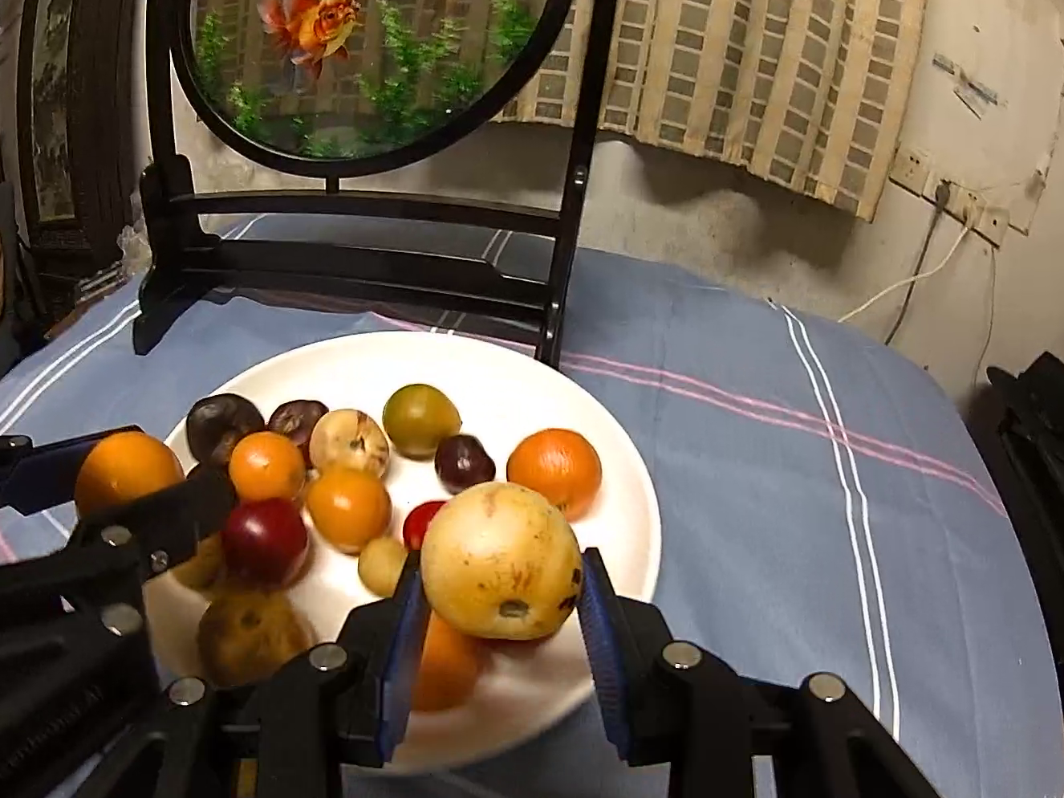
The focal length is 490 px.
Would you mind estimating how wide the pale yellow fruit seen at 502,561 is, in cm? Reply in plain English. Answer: Somewhere near 3.5 centimetres.
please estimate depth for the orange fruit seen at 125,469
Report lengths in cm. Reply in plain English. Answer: I'd estimate 9.9 centimetres.
